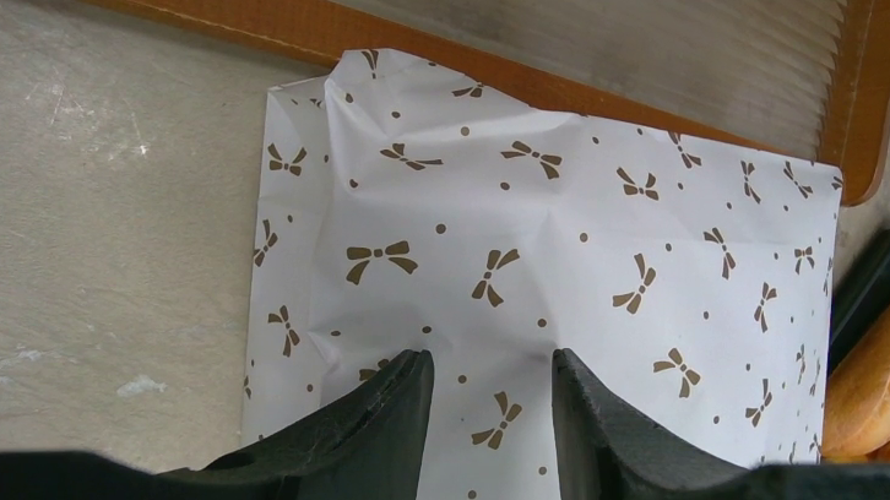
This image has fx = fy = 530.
Only counting the approach direction, the orange loaf seen at (882, 380) is forward of the fingertip plane by 117 mm.
Only counting the approach direction, the black tray seen at (864, 292) is forward of the fingertip plane by 173 mm.
Taken left-right from the claw, the orange loaf seen at (882, 380) is located 278 mm to the right.
Relative to the gripper, the black tray seen at (864, 292) is on the right.
